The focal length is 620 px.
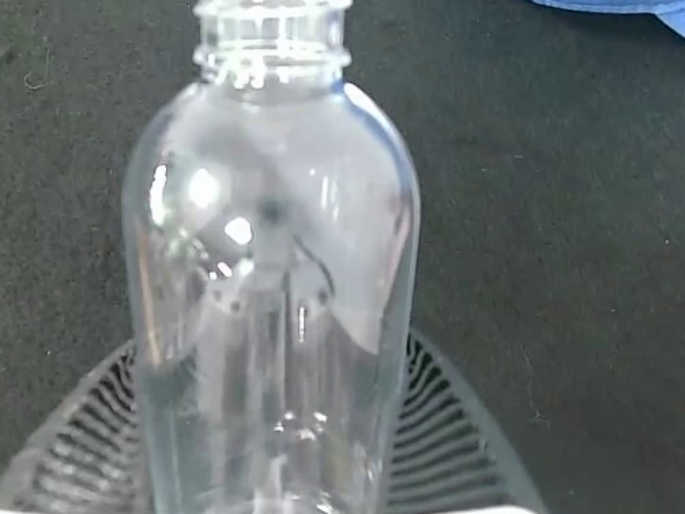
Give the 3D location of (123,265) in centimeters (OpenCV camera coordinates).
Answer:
(-8.5, 0.3, 23.3)

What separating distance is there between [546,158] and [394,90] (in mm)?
63

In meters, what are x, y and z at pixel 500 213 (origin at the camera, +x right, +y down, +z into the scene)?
(0.057, -0.016, 0.230)

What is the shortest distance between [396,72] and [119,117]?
0.380 ft

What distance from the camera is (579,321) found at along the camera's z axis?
21.8 cm

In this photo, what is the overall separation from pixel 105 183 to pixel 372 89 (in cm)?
11.4

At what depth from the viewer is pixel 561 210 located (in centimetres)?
22.9

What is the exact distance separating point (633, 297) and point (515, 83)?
0.296 ft

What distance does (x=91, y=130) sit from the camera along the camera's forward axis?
9.87 inches

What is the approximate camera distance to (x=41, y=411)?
218 mm

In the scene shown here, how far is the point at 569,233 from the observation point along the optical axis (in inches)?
8.90

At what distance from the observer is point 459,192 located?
0.233 meters

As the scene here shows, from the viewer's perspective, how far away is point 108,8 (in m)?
0.269

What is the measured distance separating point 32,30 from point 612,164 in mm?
246

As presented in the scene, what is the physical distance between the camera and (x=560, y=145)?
23.5 cm

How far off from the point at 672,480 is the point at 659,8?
0.159 metres

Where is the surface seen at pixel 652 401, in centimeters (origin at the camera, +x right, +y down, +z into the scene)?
(10.1, 4.7, 21.0)

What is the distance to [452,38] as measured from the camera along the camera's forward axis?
9.86 inches
